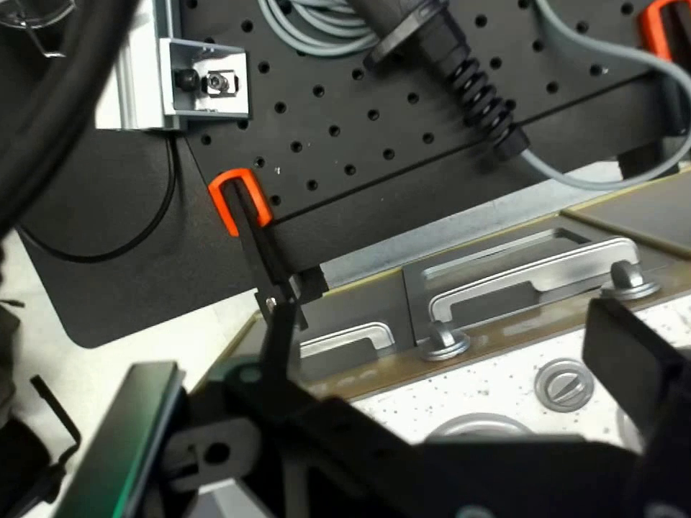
Input: Estimate how far from the lens the black table at [355, 129] is. Report lengths in centimeters. Use a full sentence.
Output: From the viewpoint of this photo, the black table at [355, 129] is 31.5 cm away.
Input: Tell me the distance from the viewpoint to the spot at pixel [104, 284]. Report lengths in centimeters. Use a full sentence.
Output: Relative to the camera, the spot at pixel [104, 284] sits at a depth of 36.3 cm.
Input: Work out how far the spot at pixel [289, 152] is from the camera's viewpoint. Report lengths in centimeters. Use a full sentence.
Output: In this image, the depth of the spot at pixel [289, 152] is roughly 32.3 cm.
Input: Where along the depth axis is the spot at pixel [384, 85], counting from the camera (centimeters)? Use a full sentence.
Output: Looking through the camera, the spot at pixel [384, 85] is about 30.7 cm away.
Input: The spot at pixel [11, 493] is less than 80 cm from camera, true? Answer yes or no.
Output: No
